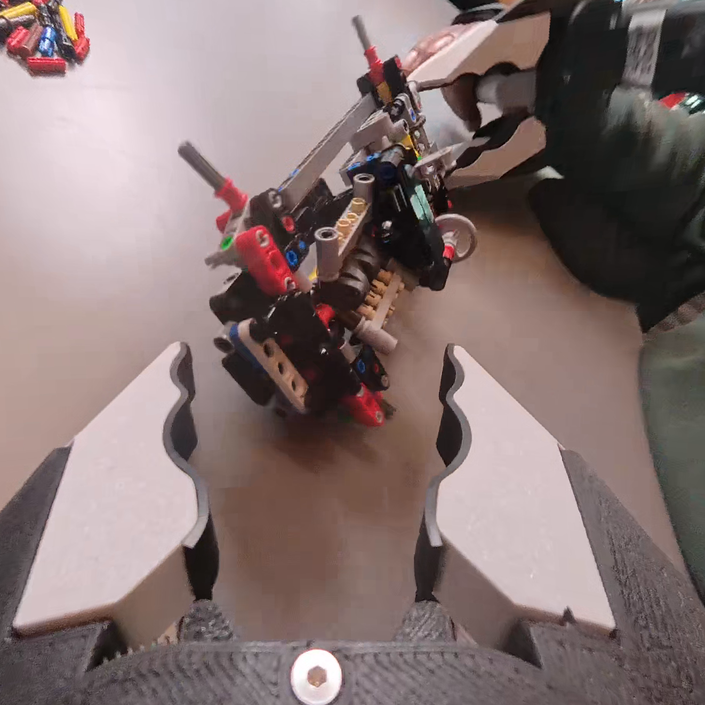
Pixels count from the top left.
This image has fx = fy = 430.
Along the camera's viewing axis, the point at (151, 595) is 59 millimeters out.
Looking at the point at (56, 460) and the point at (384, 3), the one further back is the point at (384, 3).
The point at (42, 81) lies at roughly 189 millimeters from the camera.
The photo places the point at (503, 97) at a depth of 326 millimeters.
